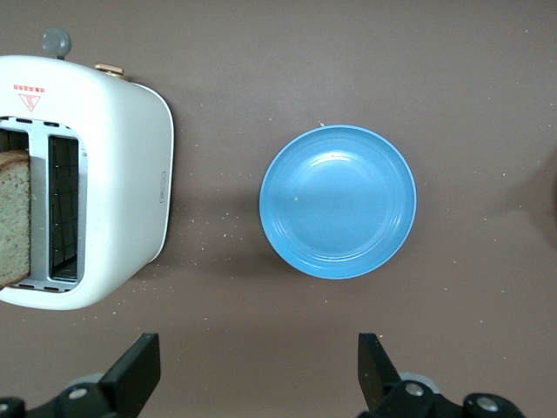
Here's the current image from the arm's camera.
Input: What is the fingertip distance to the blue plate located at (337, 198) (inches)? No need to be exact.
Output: Around 12 in to the blue plate located at (337, 198).
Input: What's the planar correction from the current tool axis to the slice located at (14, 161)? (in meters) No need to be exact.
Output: In the gripper frame, pointing the fingers straight at the slice located at (14, 161) calls for a shift of 0.20 m left and 0.09 m up.
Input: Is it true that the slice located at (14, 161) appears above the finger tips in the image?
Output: Yes.
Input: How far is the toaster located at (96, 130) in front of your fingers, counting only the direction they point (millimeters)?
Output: Something like 122 mm.
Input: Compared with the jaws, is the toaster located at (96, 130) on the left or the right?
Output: Should be left.
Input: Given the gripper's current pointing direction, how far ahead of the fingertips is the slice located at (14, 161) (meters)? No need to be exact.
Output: 0.11 m ahead.
